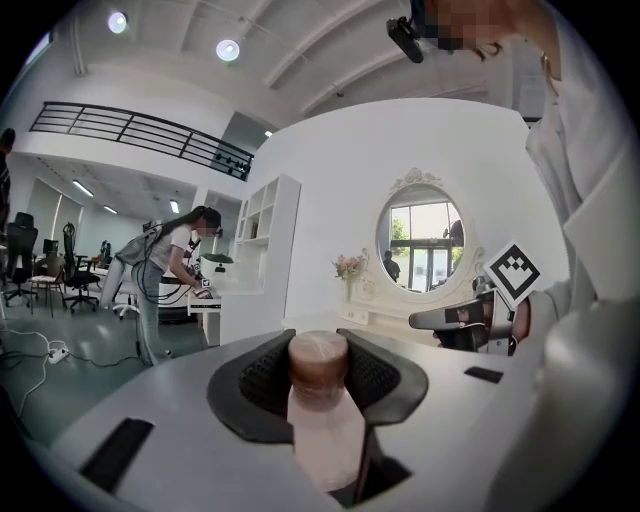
Distance of the surface at (x=453, y=235) from the lens (meters)?
0.57 metres

Estimate the distance from the camera to the surface at (x=403, y=211). (Unit: meters)
0.77 metres

Determine the distance from the surface at (x=453, y=235) to the surface at (x=203, y=189). (Unit: meters)
3.63 metres

Distance from camera: which is greater, the surface at (x=353, y=347) or the surface at (x=209, y=337)?
The surface at (x=209, y=337)

